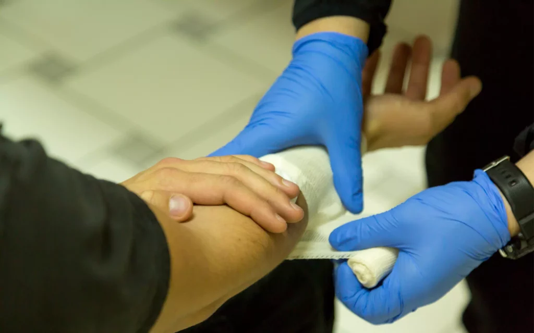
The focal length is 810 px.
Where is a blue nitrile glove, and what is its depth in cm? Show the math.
Location: (314, 109)
Edges: (328, 32), (342, 202)
Apparent size = √((342 − 328)² + (202 − 32)²) = 171 px
True size ≈ 17.0 cm
Depth = focal length × true size ÷ apparent size = 810 × 17.0 ÷ 171 = 80.5 cm
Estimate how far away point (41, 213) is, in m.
0.48
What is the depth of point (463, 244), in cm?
71.8
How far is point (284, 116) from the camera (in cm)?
78.9
